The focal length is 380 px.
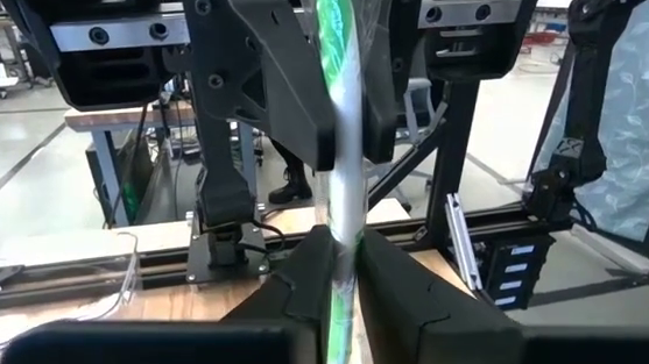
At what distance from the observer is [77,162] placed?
9.851 ft

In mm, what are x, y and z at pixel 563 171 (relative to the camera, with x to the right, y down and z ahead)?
(418, -18, 672)

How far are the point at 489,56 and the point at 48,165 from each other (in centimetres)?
358.4

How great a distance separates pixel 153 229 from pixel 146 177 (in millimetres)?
1592

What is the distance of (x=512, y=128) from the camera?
3.841 m

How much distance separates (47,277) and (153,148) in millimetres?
2121

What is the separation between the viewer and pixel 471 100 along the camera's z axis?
21.68 inches

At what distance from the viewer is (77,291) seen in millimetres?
542

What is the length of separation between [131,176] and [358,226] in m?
1.962

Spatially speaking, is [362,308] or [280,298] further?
[362,308]

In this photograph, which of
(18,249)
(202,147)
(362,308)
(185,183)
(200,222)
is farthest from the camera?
(185,183)

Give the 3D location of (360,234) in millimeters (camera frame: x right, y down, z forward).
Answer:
(9, 13, 96)

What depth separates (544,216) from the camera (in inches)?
28.29

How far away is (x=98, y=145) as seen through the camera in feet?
4.821

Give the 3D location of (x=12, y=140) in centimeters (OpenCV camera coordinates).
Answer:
(-291.4, -39.2, 337.6)

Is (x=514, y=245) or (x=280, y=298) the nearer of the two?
(x=280, y=298)

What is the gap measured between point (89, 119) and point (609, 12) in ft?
5.087

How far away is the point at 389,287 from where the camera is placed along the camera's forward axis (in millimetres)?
76

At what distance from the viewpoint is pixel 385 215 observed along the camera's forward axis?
2.442 feet

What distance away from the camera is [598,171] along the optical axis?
2.185 feet

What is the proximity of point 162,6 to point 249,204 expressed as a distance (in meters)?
0.430

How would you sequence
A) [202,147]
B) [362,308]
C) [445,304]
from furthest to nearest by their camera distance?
[202,147] > [362,308] > [445,304]

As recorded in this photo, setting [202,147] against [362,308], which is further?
[202,147]
